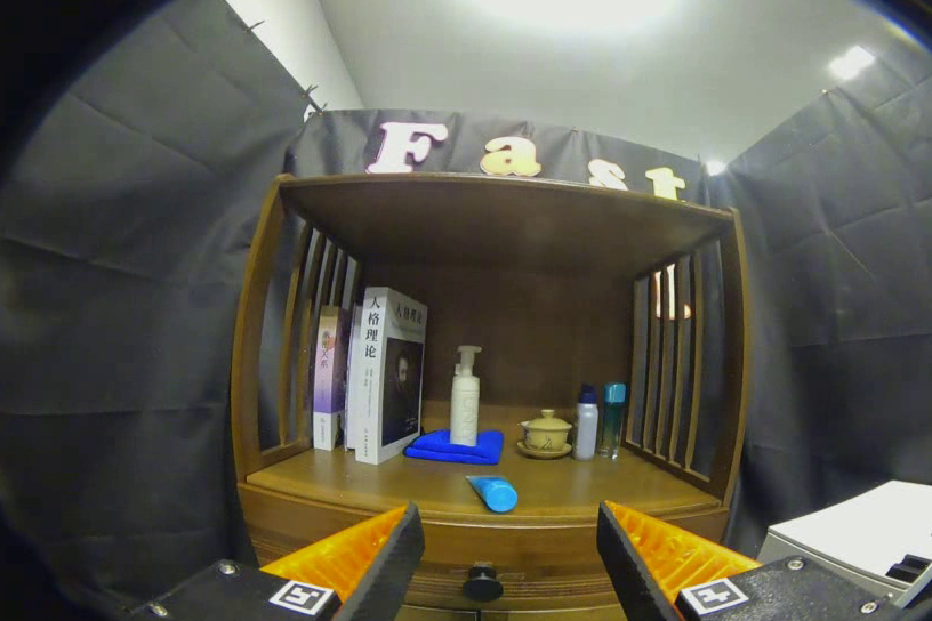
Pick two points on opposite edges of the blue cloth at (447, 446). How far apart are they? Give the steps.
Real size: about 14.1 cm
Opposite edges: (409, 446), (502, 448)
Size in pixels = sqrt((502 - 409)^2 + (448 - 446)^2) = 93 px
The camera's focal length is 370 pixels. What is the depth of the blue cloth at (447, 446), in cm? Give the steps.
Depth = focal length * real size / size in pixels = 370 * 14.1 / 93 = 56.1 cm
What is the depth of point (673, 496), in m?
0.382
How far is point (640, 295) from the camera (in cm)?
67.5
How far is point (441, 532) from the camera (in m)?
0.312
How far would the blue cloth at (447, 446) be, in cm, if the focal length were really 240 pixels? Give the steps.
Depth = focal length * real size / size in pixels = 240 * 14.1 / 93 = 36.4 cm
